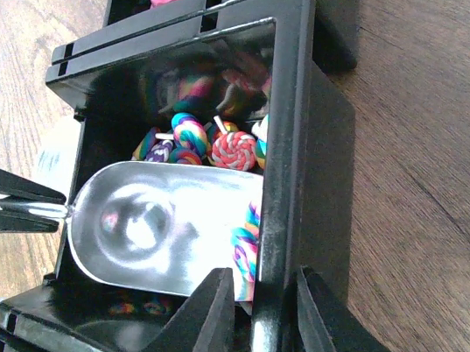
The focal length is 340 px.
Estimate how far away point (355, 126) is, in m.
0.160
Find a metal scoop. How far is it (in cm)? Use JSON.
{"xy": [150, 224], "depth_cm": 16.2}
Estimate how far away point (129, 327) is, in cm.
13.3
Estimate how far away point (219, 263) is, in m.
0.145
